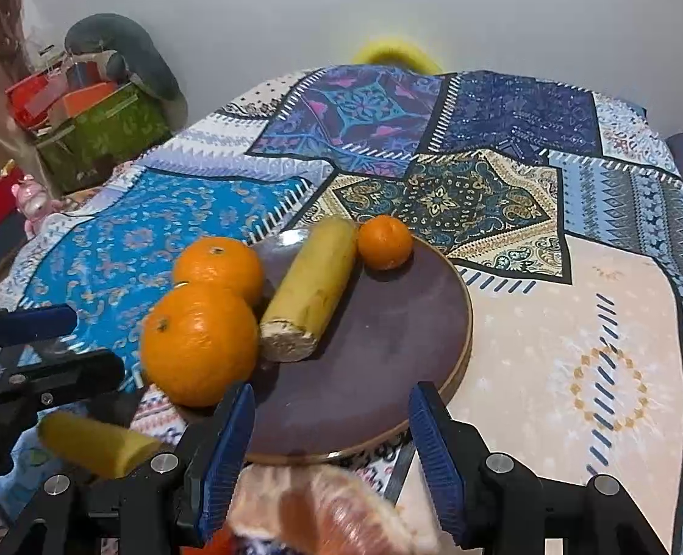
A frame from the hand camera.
### Point (x=383, y=116) further away than point (x=348, y=264)?
[1] Yes
[2] No
[1]

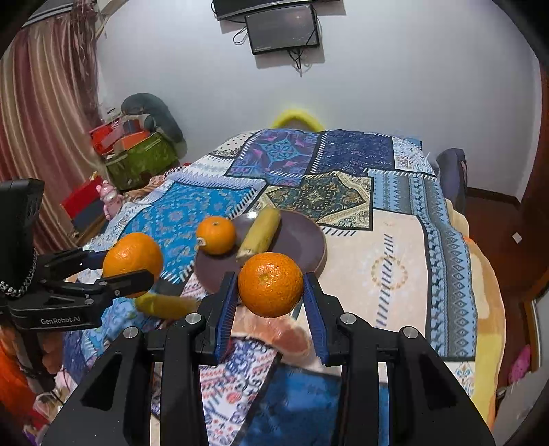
### Point (x=359, y=92) further away than point (x=131, y=138)?
[1] Yes
[2] No
[2]

